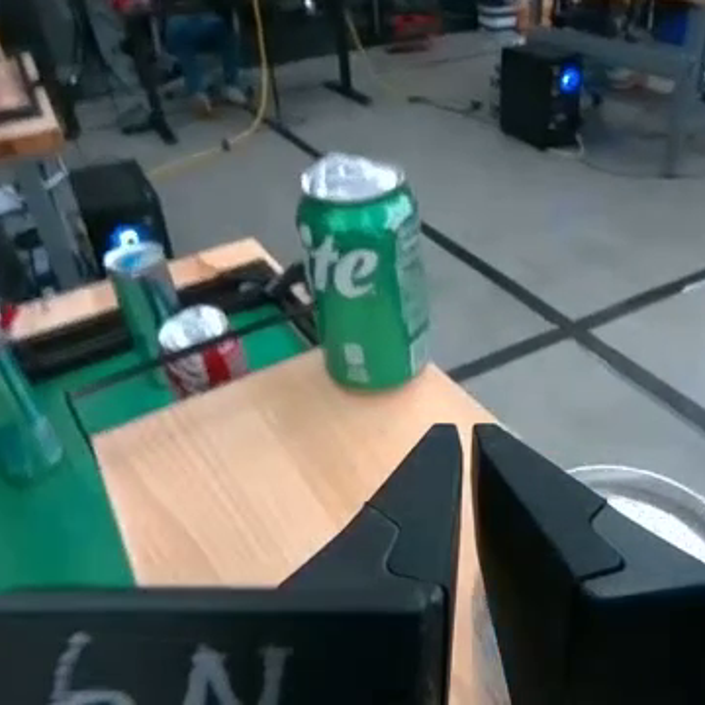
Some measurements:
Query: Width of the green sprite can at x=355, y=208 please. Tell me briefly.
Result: It measures about 6 cm.
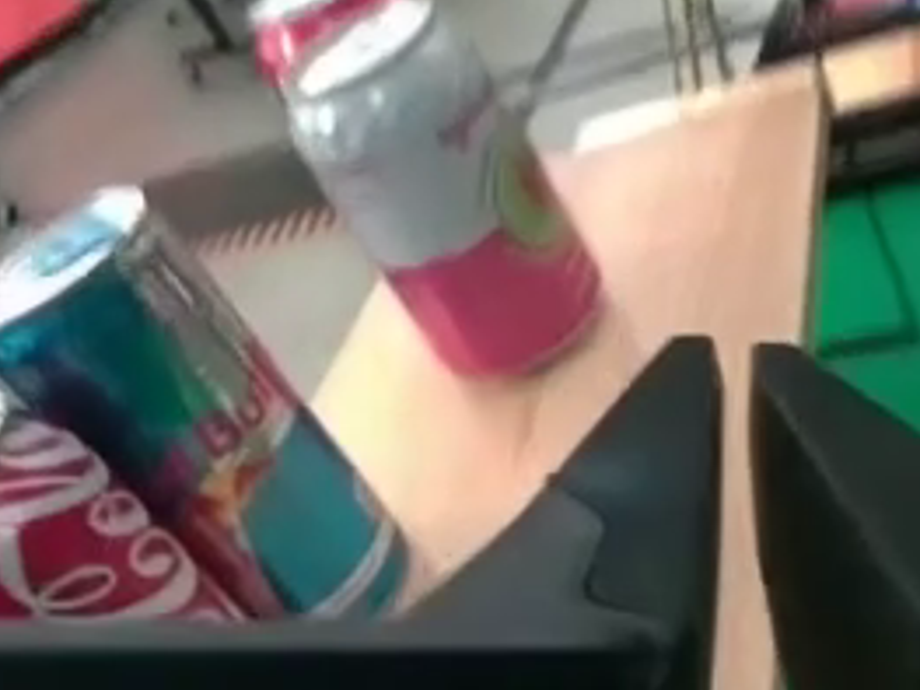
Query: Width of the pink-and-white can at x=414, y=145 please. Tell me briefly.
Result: It measures about 6 cm.
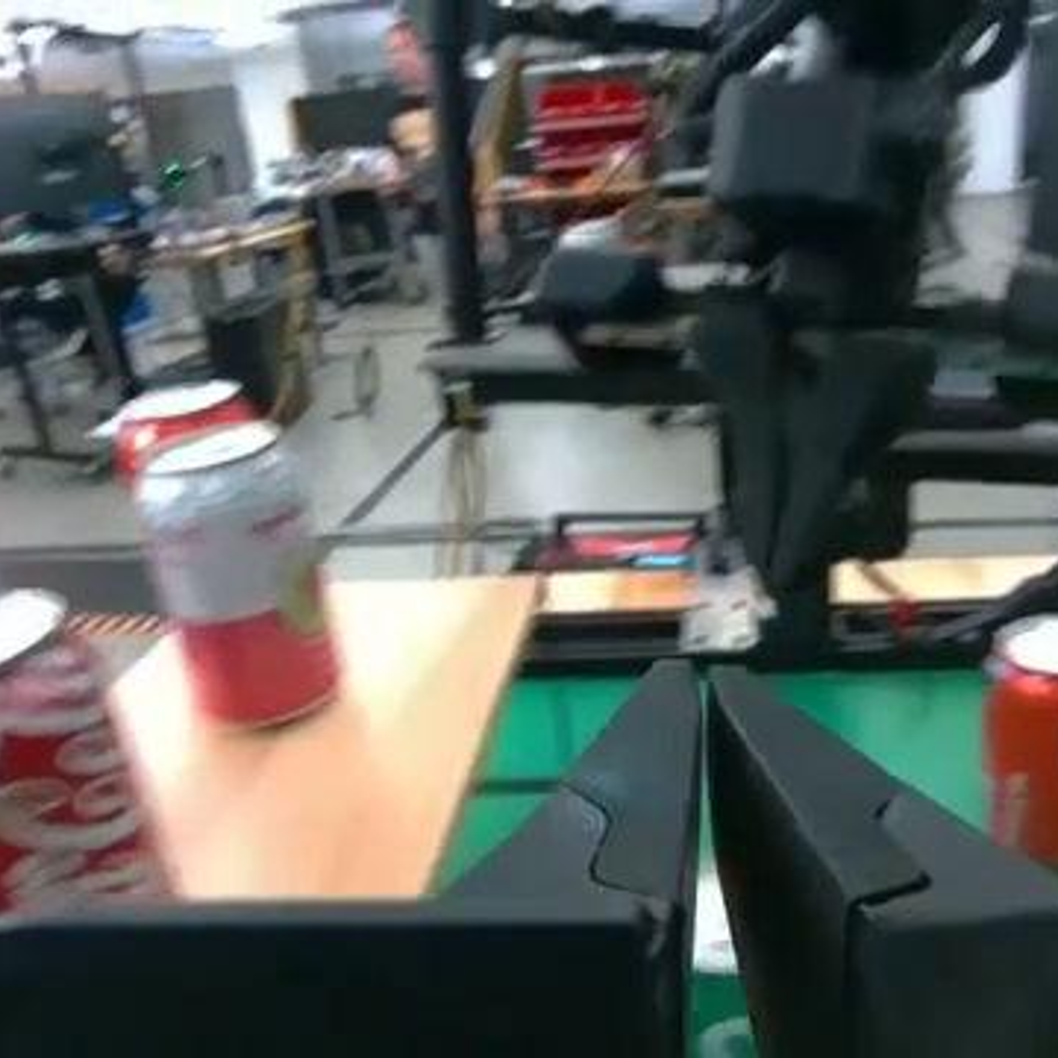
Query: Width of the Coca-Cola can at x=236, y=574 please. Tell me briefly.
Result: It measures about 6 cm.
